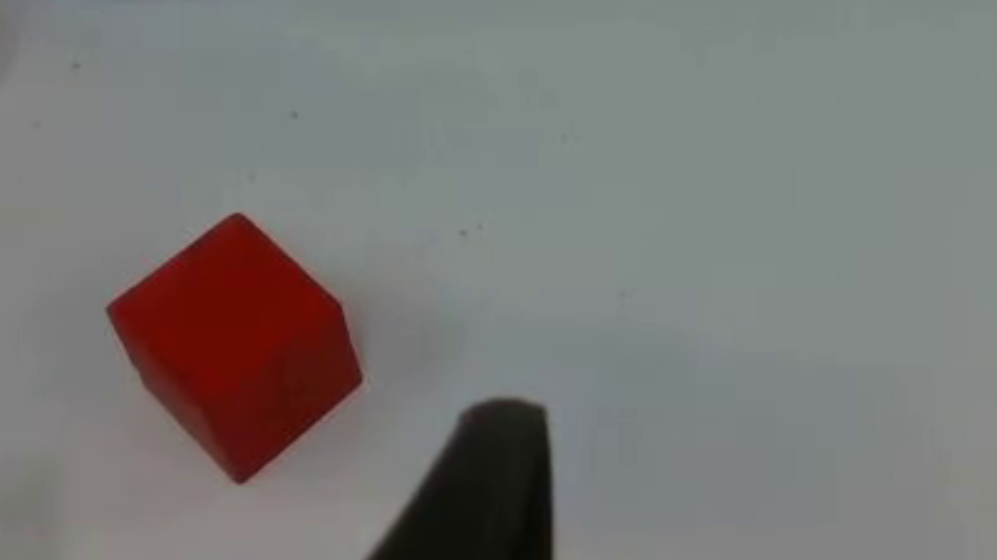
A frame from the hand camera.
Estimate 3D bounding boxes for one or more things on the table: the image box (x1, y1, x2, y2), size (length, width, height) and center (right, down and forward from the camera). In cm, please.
- red cube: [107, 213, 362, 483]; [5.2, 5.2, 4.8]; [-7.7, 2.3, 47.2] cm

